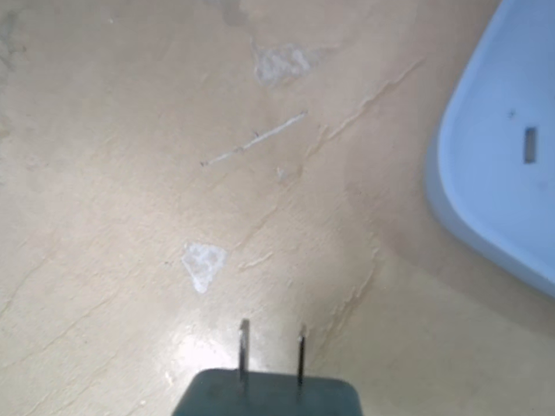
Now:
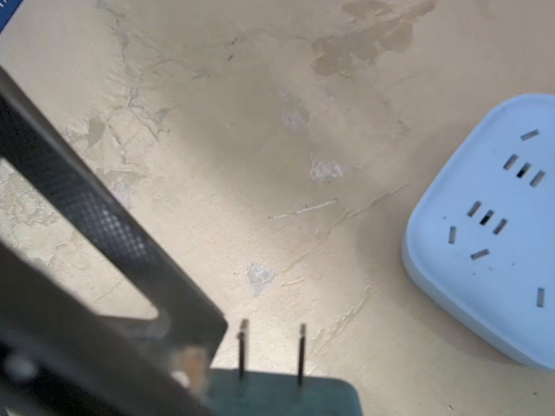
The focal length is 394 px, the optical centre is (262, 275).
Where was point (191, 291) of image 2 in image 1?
moved
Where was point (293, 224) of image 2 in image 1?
[240, 168]
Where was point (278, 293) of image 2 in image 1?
[236, 283]
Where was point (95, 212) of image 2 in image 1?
moved
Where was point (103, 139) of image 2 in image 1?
out of view
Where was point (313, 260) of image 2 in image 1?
[280, 222]
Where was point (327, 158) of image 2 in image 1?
[279, 42]
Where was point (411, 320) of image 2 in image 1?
[452, 295]
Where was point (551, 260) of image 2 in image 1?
out of view
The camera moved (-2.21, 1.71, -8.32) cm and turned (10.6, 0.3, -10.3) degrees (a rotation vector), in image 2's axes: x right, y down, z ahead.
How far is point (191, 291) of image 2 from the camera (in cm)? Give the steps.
Match in image 1: it moved, so can't triangulate
Depth by eye ~ 9.1 cm
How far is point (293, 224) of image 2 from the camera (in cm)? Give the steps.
Match in image 1: (240, 168)
Lens distortion: small, but non-square pixels can throw off triangulation
Depth by eye ~ 22.6 cm
